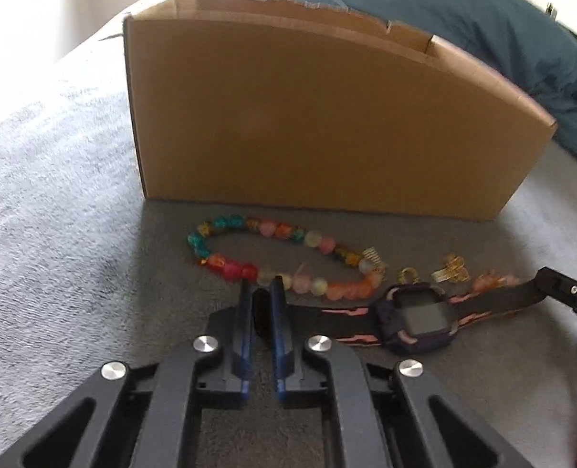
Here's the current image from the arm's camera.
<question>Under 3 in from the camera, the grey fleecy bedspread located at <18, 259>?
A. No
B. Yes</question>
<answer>A</answer>
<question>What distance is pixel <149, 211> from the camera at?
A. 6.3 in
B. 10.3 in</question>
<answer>A</answer>
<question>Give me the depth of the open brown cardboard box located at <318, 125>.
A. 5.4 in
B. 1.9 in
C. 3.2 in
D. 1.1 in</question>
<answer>A</answer>
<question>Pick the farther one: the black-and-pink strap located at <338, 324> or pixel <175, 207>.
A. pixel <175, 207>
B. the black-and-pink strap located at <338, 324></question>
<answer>A</answer>
